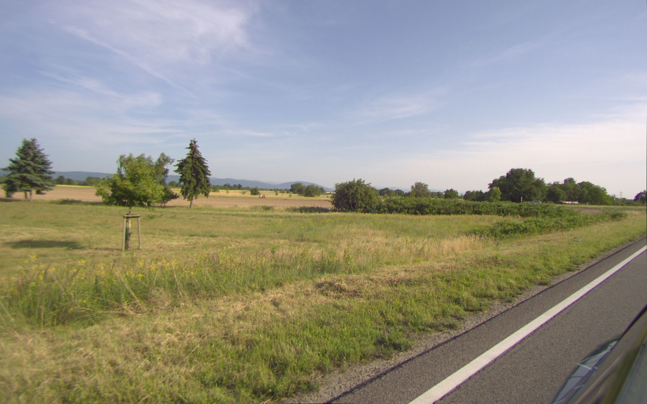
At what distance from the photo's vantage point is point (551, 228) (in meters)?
20.0

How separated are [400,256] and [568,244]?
5.90 meters

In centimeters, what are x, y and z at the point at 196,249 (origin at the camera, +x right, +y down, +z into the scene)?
(-513, 206, 1394)

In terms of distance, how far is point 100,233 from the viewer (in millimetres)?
18780

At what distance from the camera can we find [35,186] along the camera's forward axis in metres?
52.5

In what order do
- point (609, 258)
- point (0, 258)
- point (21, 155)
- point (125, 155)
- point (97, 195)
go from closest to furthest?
point (609, 258) < point (0, 258) < point (97, 195) < point (125, 155) < point (21, 155)

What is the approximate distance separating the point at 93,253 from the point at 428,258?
12128 millimetres

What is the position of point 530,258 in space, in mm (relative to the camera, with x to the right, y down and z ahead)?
(5332, 1473, 8450)

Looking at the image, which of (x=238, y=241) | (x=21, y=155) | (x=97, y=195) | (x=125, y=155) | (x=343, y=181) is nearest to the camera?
(x=97, y=195)

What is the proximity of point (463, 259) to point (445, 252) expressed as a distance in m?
2.60

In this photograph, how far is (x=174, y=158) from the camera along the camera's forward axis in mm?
48275

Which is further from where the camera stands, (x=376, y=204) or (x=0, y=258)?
(x=376, y=204)

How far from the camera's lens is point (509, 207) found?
36.3 meters

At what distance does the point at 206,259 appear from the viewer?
1194 cm

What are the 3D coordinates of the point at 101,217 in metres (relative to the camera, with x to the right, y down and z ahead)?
(-17.25, 1.52, 26.49)

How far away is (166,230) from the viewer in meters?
20.4

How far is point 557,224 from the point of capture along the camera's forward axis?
68.4ft

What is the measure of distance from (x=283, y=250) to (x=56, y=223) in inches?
806

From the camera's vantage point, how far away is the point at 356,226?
21.8 m

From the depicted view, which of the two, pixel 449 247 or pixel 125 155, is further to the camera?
pixel 125 155

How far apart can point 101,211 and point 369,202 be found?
28.1 m

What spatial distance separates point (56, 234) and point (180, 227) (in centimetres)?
623

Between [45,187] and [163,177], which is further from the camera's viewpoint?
[45,187]
